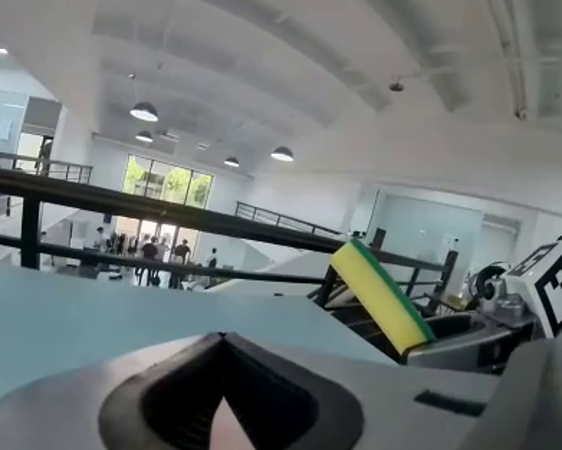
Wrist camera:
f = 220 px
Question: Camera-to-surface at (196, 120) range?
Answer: Around 5.72 metres.

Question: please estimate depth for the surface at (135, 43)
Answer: Around 2.76 metres.

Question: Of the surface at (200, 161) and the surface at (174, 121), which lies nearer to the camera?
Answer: The surface at (174, 121).

